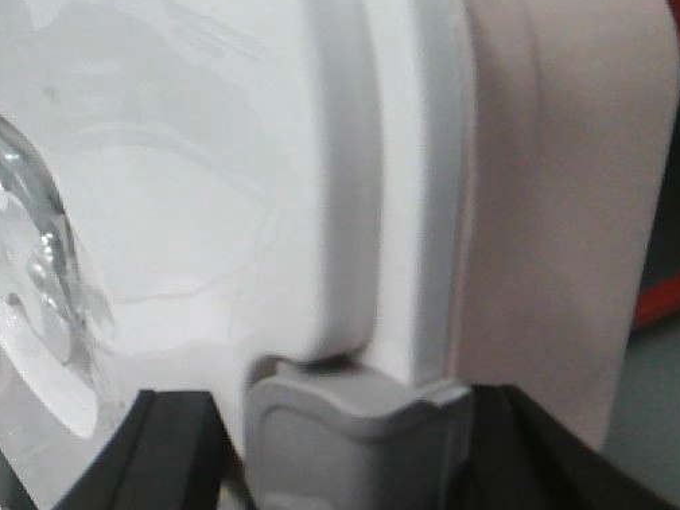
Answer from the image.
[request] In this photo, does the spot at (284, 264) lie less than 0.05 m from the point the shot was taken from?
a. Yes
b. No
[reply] b
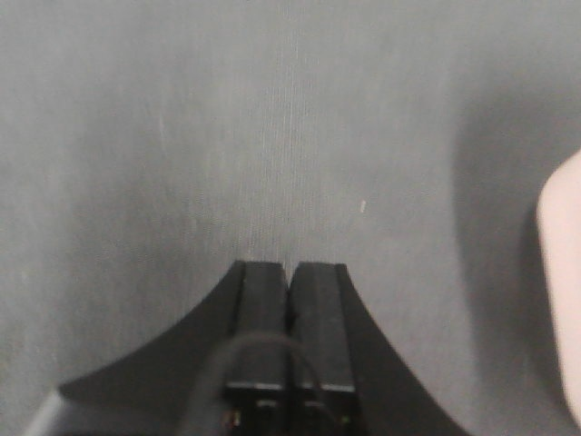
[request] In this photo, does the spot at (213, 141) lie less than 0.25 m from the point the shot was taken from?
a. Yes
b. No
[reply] b
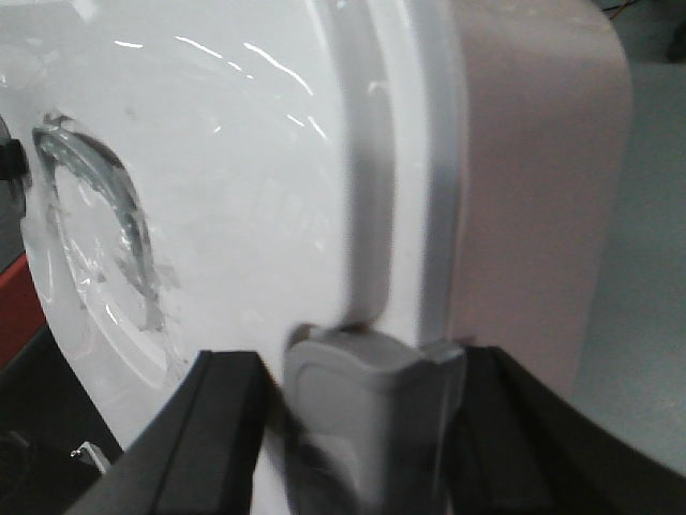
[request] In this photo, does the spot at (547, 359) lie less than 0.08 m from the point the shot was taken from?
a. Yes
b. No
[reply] b
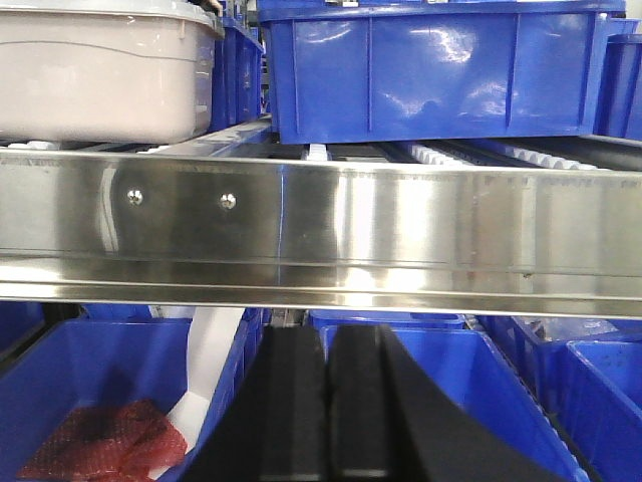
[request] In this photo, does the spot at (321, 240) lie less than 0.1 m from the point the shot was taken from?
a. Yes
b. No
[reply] b
